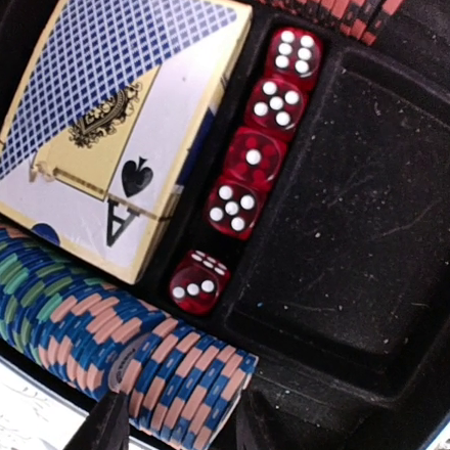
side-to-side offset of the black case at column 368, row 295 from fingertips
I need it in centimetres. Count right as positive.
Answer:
6.4
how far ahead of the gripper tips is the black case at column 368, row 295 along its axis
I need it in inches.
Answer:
1.0
